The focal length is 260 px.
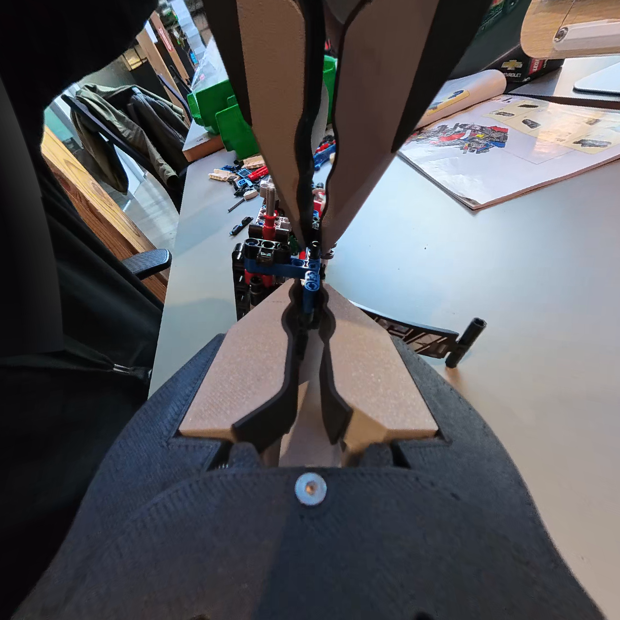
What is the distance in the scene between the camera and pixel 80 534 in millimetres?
47

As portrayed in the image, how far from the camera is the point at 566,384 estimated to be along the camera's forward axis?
144mm

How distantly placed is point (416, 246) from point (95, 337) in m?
0.321

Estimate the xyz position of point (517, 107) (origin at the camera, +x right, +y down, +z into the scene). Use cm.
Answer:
(29.2, -28.5, 36.6)

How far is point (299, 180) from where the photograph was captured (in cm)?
11.7

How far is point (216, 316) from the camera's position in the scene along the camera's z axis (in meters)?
0.281

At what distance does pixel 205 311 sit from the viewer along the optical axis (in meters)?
0.292

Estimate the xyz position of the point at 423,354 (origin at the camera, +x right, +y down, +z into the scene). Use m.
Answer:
(0.072, 0.028, 0.165)

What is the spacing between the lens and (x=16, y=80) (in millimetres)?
225

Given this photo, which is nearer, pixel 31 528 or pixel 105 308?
pixel 31 528

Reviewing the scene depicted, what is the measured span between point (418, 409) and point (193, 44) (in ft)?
16.759

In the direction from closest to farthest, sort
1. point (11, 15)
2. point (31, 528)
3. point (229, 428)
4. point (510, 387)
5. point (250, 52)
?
point (229, 428), point (250, 52), point (510, 387), point (31, 528), point (11, 15)

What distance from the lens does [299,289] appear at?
0.416ft

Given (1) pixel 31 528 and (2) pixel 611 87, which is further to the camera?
(2) pixel 611 87

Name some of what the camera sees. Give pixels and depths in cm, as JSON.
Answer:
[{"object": "half-built lego assembly", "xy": [268, 265], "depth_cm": 13.2}, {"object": "pale grey bench", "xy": [470, 302], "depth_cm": 19.7}, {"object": "dark box", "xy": [523, 67], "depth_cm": 41.6}, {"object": "open instruction booklet", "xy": [503, 147], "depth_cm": 31.6}]

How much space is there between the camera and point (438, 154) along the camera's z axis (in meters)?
0.353

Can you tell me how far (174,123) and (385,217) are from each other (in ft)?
4.222

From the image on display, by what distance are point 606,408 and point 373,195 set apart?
30.0cm
